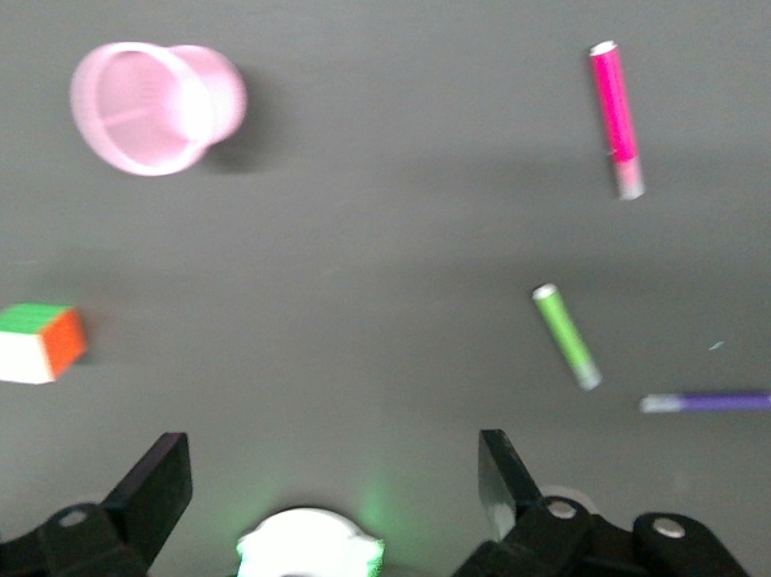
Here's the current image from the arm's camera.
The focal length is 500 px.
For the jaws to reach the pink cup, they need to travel 0.169 metres left, 0.184 metres up and 0.273 metres forward.
